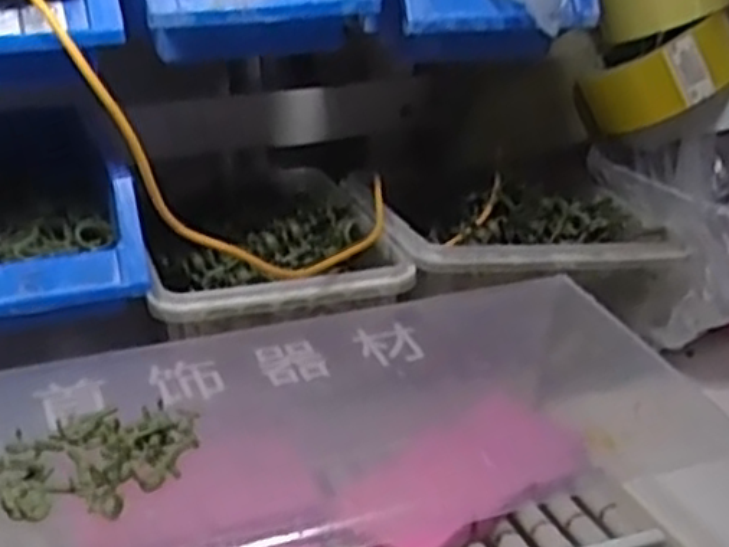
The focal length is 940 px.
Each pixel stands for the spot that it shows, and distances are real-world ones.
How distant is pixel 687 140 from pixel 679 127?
0.01 m

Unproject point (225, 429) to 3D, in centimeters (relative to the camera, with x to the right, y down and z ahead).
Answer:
(-6.9, 7.8, 45.8)

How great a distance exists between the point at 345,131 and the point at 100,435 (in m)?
0.40

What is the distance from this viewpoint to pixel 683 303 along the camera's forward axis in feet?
2.12

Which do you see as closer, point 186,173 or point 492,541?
point 492,541

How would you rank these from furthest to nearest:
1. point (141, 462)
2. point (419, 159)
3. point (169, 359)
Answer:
1. point (419, 159)
2. point (169, 359)
3. point (141, 462)

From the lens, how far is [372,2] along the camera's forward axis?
0.49m

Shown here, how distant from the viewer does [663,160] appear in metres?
0.69

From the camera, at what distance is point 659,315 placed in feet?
2.18

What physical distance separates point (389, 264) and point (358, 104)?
21.7cm

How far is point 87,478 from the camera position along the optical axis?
39.7cm

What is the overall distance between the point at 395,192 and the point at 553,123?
0.13 m

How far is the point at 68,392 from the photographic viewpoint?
1.510ft

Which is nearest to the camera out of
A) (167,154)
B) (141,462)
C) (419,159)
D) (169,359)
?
(141,462)

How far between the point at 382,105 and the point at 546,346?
232 mm

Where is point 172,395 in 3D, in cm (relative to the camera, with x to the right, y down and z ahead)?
(-9.7, 6.1, 46.4)

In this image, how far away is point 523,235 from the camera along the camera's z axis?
64.9 centimetres

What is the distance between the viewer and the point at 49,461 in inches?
15.92

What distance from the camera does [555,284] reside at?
60.4 cm

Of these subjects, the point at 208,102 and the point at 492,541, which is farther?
the point at 208,102

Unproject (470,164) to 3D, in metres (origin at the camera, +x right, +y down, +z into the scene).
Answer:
(0.073, -0.076, 0.684)

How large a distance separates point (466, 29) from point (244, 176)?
224 mm

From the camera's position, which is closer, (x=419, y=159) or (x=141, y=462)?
(x=141, y=462)
